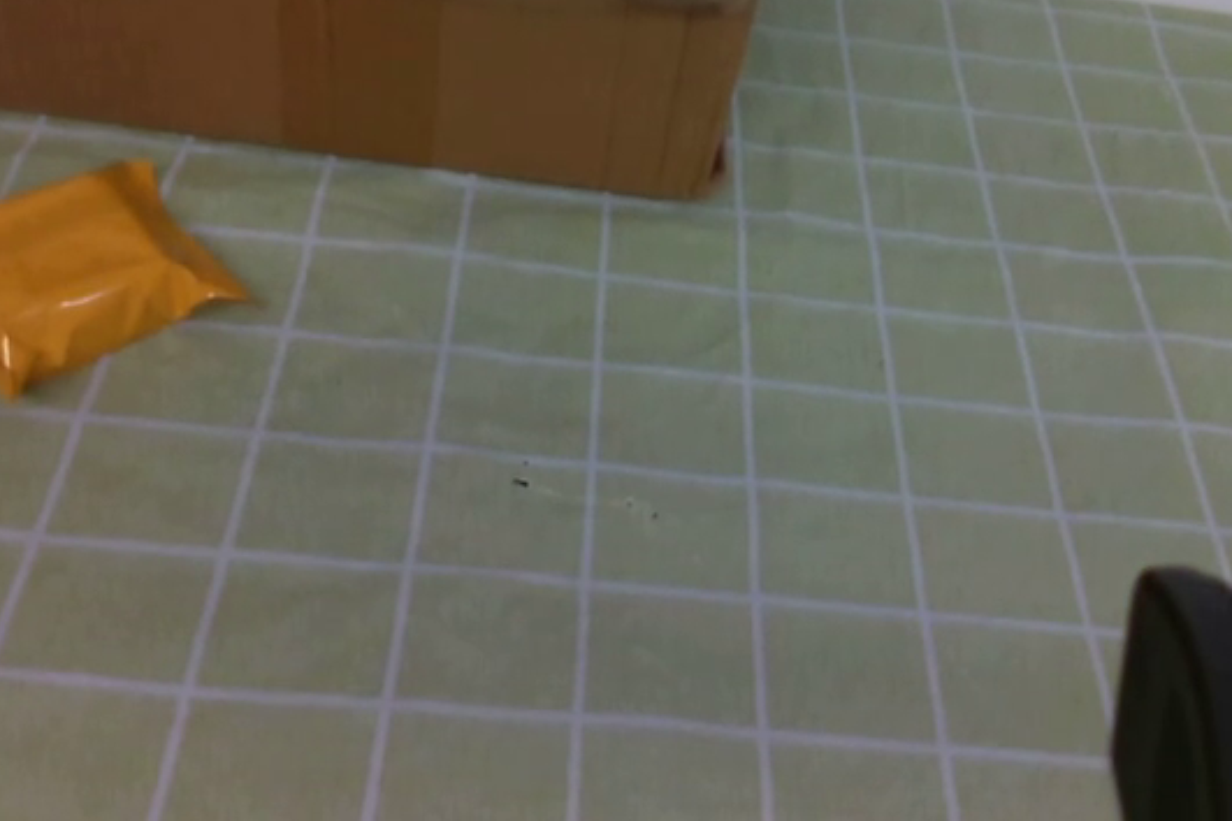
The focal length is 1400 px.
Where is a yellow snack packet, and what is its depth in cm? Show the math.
Pixel: (61, 274)
Edges: (42, 189), (109, 352)
Size in pixels = sqrt((109 - 42)^2 + (352 - 189)^2) = 176 px
True size: about 5.5 cm
Depth = focal length * true size / size in pixels = 1400 * 5.5 / 176 = 43.8 cm
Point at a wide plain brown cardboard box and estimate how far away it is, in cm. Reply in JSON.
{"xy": [98, 8], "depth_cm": 45.7}
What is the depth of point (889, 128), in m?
0.571
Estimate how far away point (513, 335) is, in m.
0.458
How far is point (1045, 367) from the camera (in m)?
0.488
